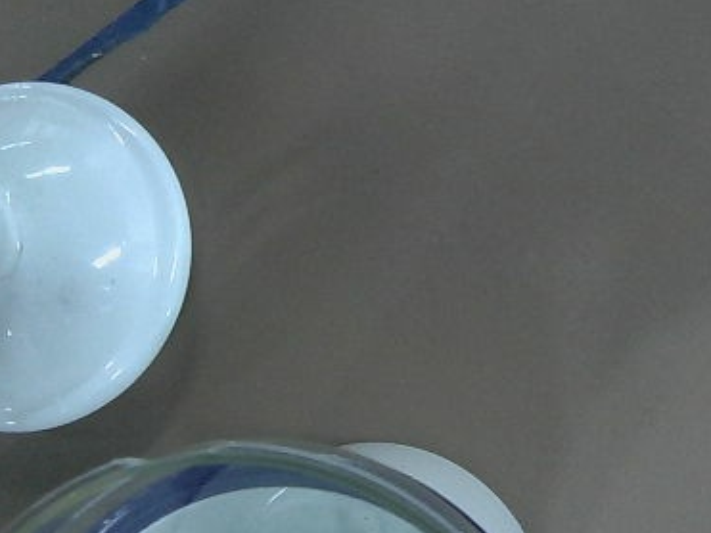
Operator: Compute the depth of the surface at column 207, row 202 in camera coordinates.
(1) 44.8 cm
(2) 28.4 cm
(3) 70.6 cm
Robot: 2
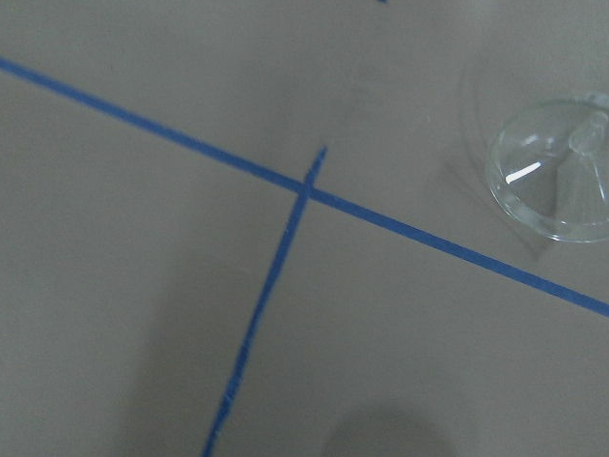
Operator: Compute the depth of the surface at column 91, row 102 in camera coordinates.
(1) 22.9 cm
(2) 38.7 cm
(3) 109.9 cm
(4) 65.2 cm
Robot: 2
